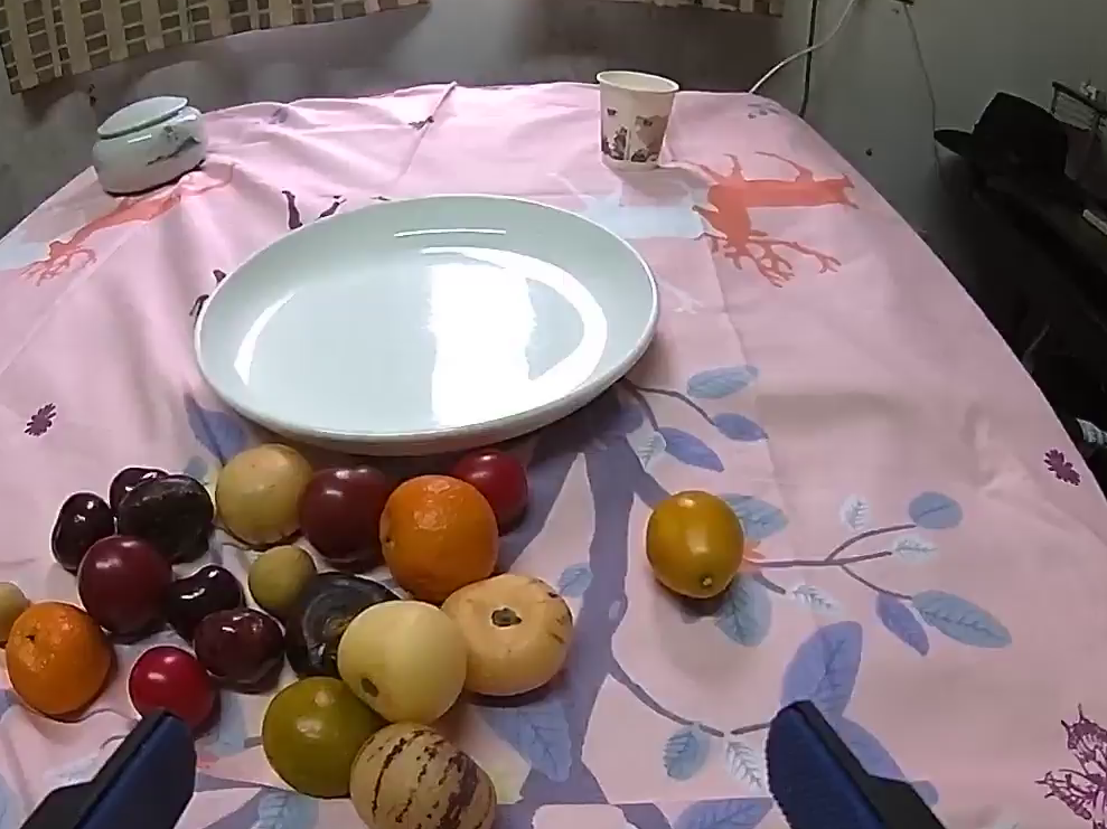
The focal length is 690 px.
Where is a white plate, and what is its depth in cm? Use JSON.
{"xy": [409, 327], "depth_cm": 38.2}
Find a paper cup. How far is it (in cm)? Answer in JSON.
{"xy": [632, 100], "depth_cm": 49.4}
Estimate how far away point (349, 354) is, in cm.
36.6
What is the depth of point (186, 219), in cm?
52.4
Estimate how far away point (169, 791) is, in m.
0.095
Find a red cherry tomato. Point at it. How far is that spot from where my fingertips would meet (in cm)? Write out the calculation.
Where the fingertips would meet: pixel (489, 705), depth ≈ 12.9 cm
Red cherry tomato: pixel (495, 473), depth ≈ 27.4 cm
Ahead = object depth − fingertip depth = 27.4 − 12.9 = 14.5 cm
Right of the fingertips ≈ 0.3 cm
Down from the fingertips ≈ -5.3 cm
Distance = √(ahead² + right² + down²) = √(14.5² + 0.3² + (-5.3)²) = 15.4 cm
